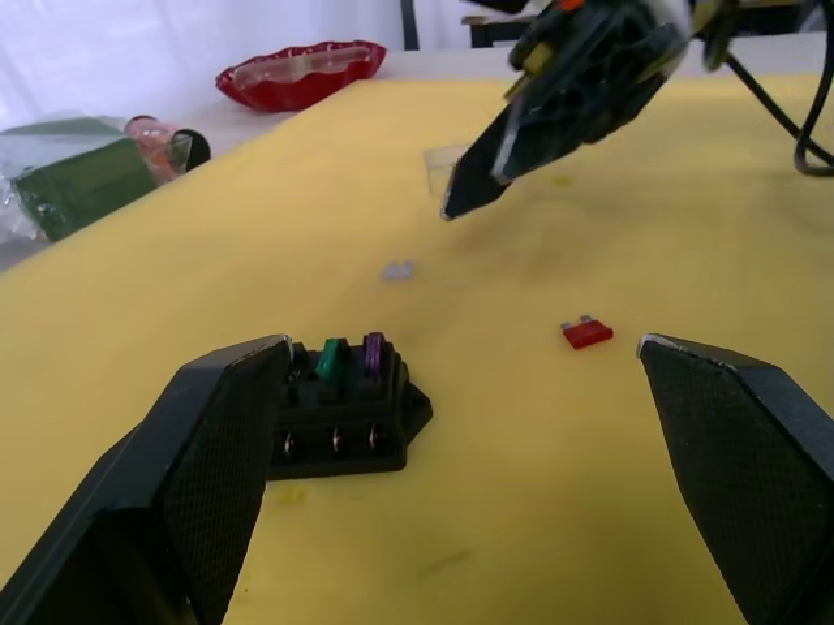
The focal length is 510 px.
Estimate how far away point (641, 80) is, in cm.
22.3
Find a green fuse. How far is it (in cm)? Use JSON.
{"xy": [331, 363], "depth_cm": 18.5}
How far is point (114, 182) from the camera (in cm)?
48.5
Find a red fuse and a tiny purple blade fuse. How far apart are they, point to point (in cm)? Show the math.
Red fuse: at (592, 331), depth ~ 21.8 cm
Tiny purple blade fuse: at (374, 341), depth ~ 19.1 cm
Gap across the image ~ 9.0 cm
Depth gap = 21.8 - 19.1 = 2.7 cm
Distance = sqrt(gap across the image**2 + depth gap**2) = sqrt(9.0**2 + 2.7**2) = 9.4 cm
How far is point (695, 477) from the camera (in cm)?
8.1
